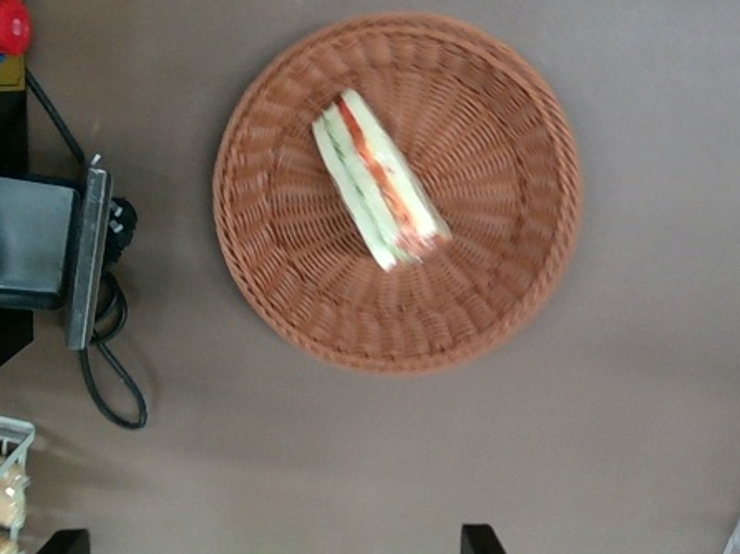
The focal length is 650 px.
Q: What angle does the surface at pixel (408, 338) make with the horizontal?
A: 47 deg
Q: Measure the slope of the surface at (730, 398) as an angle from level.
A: 0 deg
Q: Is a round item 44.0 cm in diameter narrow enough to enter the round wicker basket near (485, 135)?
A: no
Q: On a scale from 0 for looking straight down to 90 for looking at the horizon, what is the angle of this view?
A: 17 deg
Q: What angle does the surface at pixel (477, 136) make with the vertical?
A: 83 deg
